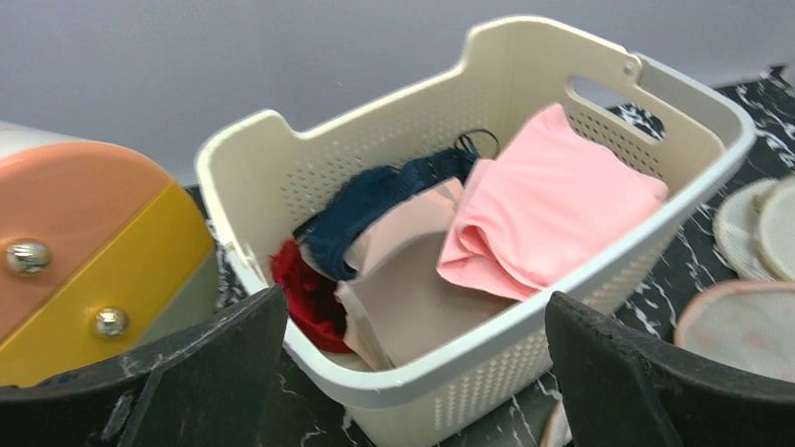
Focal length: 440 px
As the image shows it, is the pink garment at (556, 197) left or right of the cream perforated basket at (273, 169)?
Right

Within the camera frame, is the pink garment at (556, 197) situated up or down from the red cloth at (318, 314)?
Up

On the screen, to get to the cream perforated basket at (273, 169), which vertical direction does the red cloth at (318, 314) need to take?
Up

In the photo, does the pink garment at (556, 197) lie right or left of the red cloth at (318, 314)?
Right

